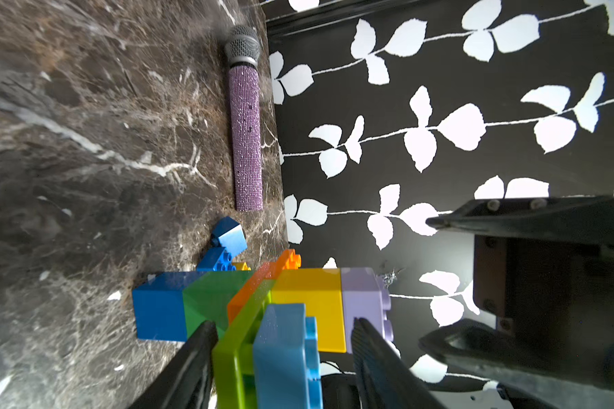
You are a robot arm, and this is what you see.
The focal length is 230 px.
Is the yellow block seen at column 311, row 287 positioned to the left or right of the gripper in this frame?
Answer:
right
Measure how far the glittery lilac microphone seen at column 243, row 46 sits above or below the gripper's centerline in the wrist view. Report lengths in mm. Count down as positive.
Answer:
-119
Identify whether the glittery lilac microphone is left or right of the gripper in the image.
Answer:
left
What is the remaining forward travel for the fingers to reach the glittery lilac microphone in mm?
Answer:
292
